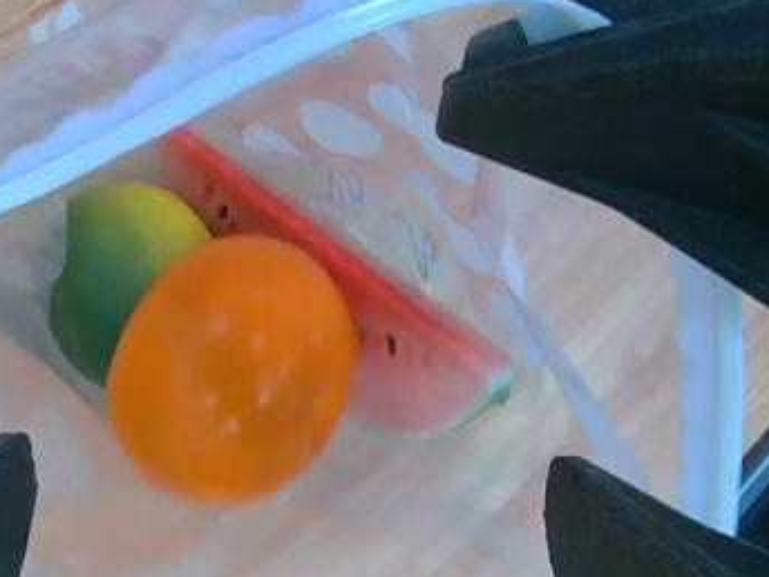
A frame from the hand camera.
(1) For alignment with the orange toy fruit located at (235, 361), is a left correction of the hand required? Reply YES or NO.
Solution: YES
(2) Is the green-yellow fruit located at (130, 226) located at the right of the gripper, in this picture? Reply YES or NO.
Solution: NO
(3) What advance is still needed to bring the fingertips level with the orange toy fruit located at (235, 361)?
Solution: 0.070 m along the approach axis.
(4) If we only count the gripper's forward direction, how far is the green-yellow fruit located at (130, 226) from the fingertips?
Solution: Estimated 0.132 m.
